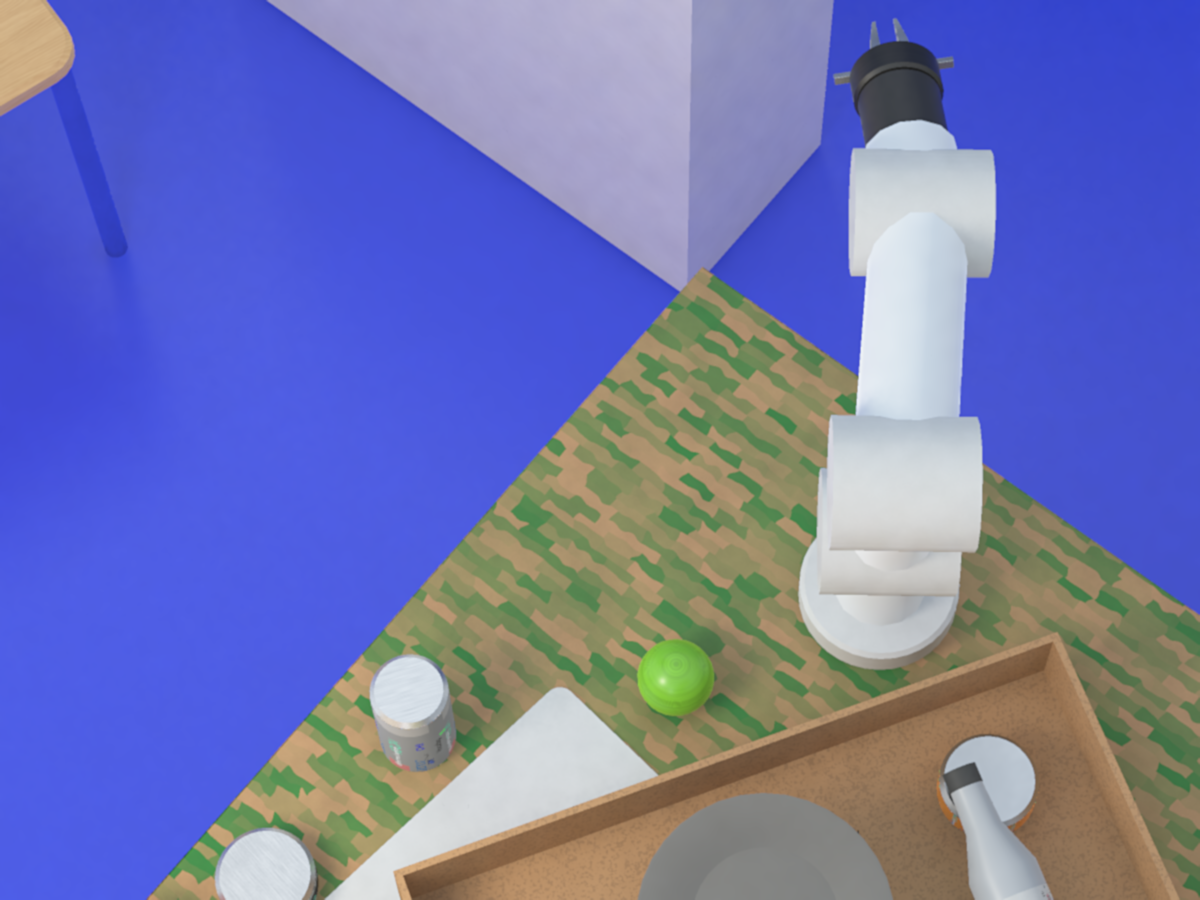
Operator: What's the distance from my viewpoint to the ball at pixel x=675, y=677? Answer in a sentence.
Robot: The camera sees the ball at pixel x=675, y=677 at a depth of 2.82 m.
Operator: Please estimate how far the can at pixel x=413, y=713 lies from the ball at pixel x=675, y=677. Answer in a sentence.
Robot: The ball at pixel x=675, y=677 lies at a distance from the can at pixel x=413, y=713 of about 0.23 m.
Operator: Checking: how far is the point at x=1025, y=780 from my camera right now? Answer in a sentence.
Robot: The z-distance from the camera to the point at x=1025, y=780 is 2.80 m.
